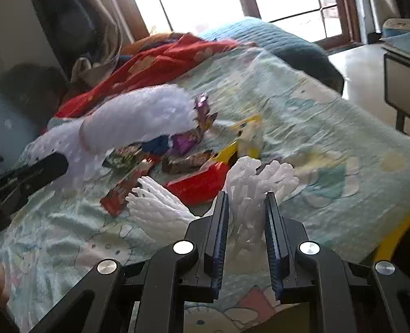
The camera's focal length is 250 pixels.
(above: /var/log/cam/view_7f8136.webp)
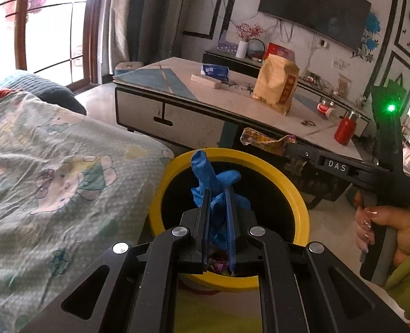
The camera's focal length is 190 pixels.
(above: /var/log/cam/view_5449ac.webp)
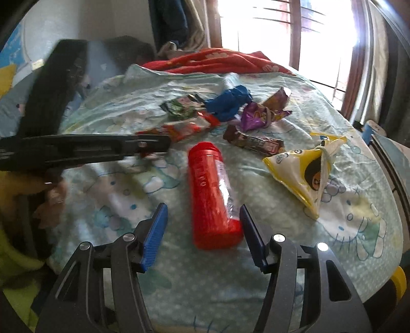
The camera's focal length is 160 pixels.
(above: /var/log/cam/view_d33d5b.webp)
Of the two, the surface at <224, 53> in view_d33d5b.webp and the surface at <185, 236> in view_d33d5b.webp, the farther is the surface at <224, 53> in view_d33d5b.webp.
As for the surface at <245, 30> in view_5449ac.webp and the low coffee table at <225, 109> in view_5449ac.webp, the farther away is the surface at <245, 30> in view_5449ac.webp.
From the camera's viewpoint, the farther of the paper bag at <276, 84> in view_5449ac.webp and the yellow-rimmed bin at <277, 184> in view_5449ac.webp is the paper bag.
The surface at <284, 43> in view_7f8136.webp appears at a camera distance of eighty-two centimetres.
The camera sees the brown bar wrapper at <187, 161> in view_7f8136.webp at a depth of thirty-two centimetres.
